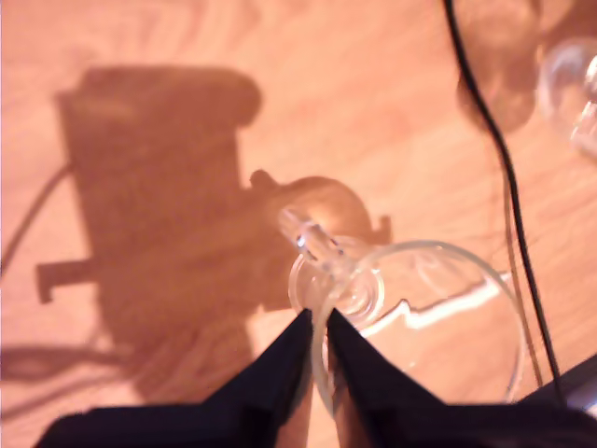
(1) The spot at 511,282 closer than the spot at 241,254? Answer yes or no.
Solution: No.
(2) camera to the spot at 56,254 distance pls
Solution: Roughly 20.9 centimeters.
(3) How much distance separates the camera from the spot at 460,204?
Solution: Roughly 26.3 centimeters.
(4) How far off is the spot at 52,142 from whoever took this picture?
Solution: Roughly 21.1 centimeters.
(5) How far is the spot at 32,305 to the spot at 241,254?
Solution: Roughly 10.3 centimeters.
